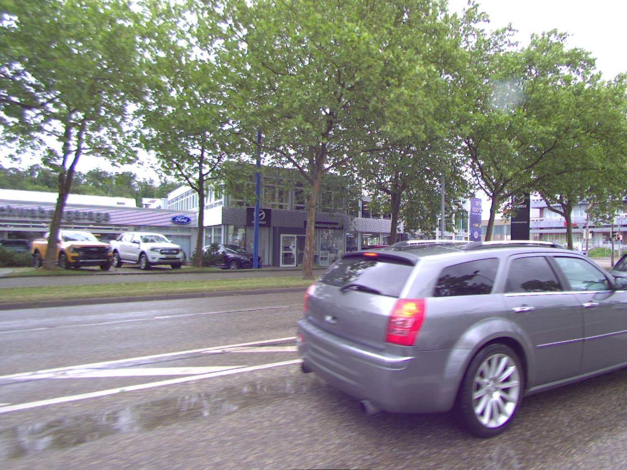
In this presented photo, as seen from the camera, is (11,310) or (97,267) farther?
(97,267)

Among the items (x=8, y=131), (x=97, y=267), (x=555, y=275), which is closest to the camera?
(x=555, y=275)

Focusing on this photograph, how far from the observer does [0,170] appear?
16.3 metres

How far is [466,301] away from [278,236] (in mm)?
25256

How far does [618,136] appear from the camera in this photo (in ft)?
52.5

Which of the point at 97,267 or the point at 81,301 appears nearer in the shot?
the point at 81,301

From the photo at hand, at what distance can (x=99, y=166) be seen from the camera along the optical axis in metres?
17.1

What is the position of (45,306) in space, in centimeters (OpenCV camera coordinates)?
(-637, 164, 949)

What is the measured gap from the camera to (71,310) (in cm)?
881

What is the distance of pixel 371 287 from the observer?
3000mm

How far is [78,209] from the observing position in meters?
29.0

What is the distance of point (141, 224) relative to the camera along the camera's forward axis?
31.5 meters

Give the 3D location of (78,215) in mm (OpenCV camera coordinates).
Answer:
(-17167, -1372, 29106)

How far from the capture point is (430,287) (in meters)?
2.97

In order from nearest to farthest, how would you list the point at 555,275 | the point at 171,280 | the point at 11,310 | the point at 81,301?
1. the point at 555,275
2. the point at 11,310
3. the point at 81,301
4. the point at 171,280

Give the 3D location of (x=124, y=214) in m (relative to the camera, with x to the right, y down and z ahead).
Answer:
(-14.59, -1.48, 30.60)

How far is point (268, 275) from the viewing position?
641 inches

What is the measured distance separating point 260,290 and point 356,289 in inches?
391

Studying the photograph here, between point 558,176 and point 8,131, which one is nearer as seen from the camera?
point 8,131

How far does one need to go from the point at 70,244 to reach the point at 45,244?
1.07m

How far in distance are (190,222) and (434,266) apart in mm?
32036

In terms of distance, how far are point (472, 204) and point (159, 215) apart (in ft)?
105

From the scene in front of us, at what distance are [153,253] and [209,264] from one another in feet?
9.92
